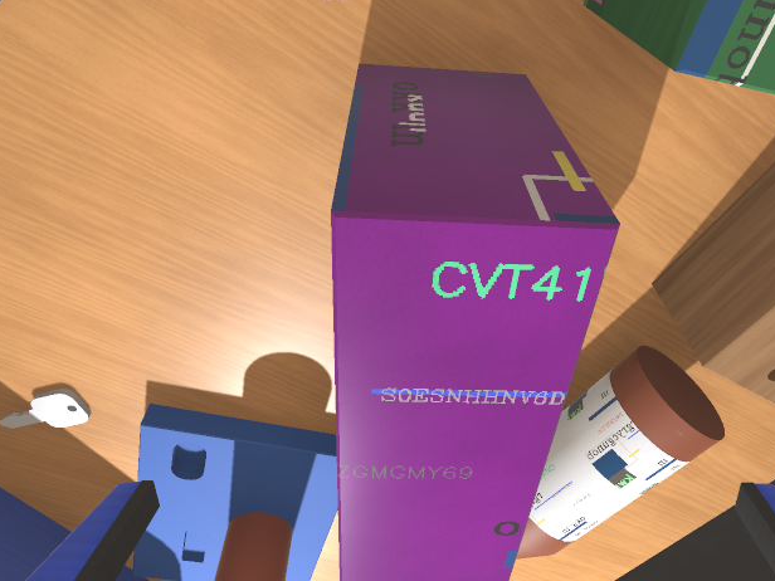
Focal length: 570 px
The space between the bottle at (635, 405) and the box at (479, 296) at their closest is 0.018 m.
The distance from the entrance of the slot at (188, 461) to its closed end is 0.008 m.
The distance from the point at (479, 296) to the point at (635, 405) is 0.136 m.
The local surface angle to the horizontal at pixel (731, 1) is 0 deg.
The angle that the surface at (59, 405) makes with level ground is 0 deg.
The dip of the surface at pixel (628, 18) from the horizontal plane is 90 deg.
